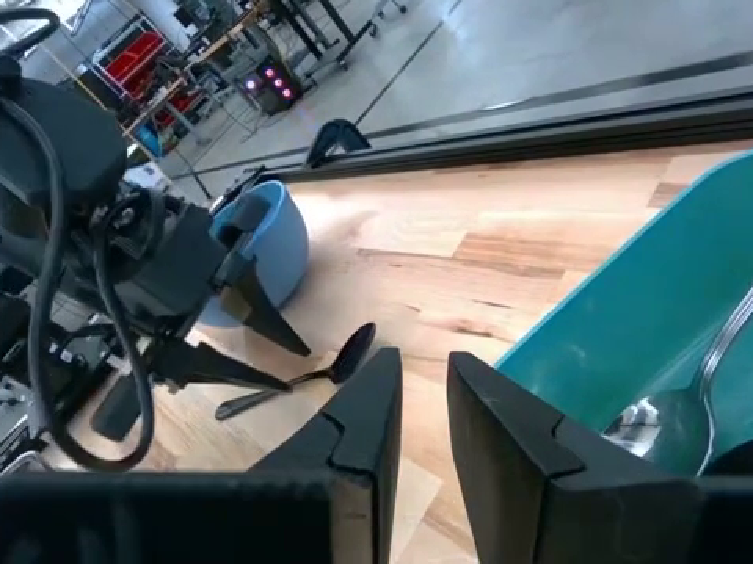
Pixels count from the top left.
what is distance of the silver spoon at (662, 430) to the camera
[m] Answer in a sentence.

Seen from the camera, the silver spoon at (662, 430) lies at a depth of 0.171 m.

pointing line of jaws within 0.051 m of the metal utensil at (352, 353)

No.

State the lateral offset of the teal bin at (614, 350) with respect to the gripper tips. [m] Answer in a sentence.

The arm's lateral step to align the jaws with the teal bin at (614, 350) is 0.080 m right.

How deep is the metal utensil at (352, 353) relative to the fingertips, in the gripper's pointing direction in m? Answer in a sentence.

Measured along the approach axis, the fingertips are short of the metal utensil at (352, 353) by 0.212 m.

For this frame, decide whether the end effector is aligned with the silver spoon at (662, 430) to within 0.05 m.

No.

How far ahead of the fingertips is the teal bin at (614, 350), measured along the gripper's pointing direction in m? Answer in a sentence.

Moving straight along its axis, the tool tip reaches the level of the teal bin at (614, 350) after 0.078 m.

